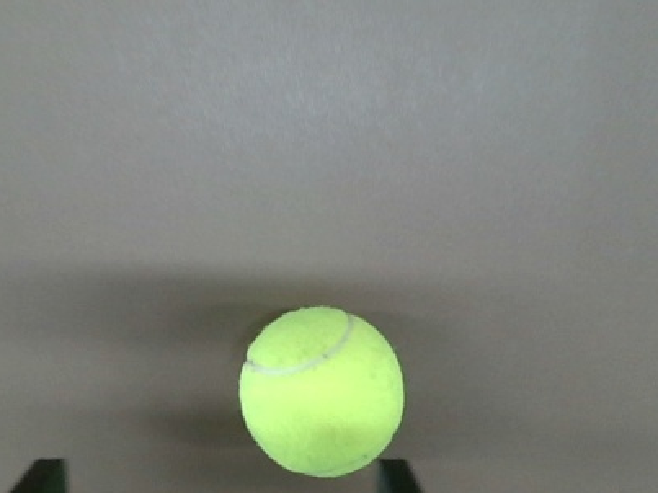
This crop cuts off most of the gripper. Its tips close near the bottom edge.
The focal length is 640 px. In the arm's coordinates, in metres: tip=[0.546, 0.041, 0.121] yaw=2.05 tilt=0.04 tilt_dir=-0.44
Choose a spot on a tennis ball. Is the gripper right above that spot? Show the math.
Tennis ball: pixel (319, 384)
Spot straight below the gripper: (241, 383)
Offset right in the picture ≈ 0.029 m
Offset up in the picture ≈ 0.004 m
Picture right, in the arm's axes = (cos(yaw), sin(yaw)) = (cos(2.05), sin(2.05)) = (-0.461, 0.887)
Picture up, in the arm's axes = (-sin(yaw), cos(yaw)) = (-0.887, -0.461)
Move = offset right × picture right + offset up × picture up = 0.029 × (-0.461, 0.887) + 0.004 × (-0.887, -0.461) = (-0.017, 0.024) m
Goal = tip + move = (0.546, 0.041) + (-0.017, 0.024) = (0.529, 0.065) m
Length of the move = √((-0.017)² + 0.024²) = 0.029 m
Lined up (within 0.02 m)? 0.029 ≥ 0.02, so no
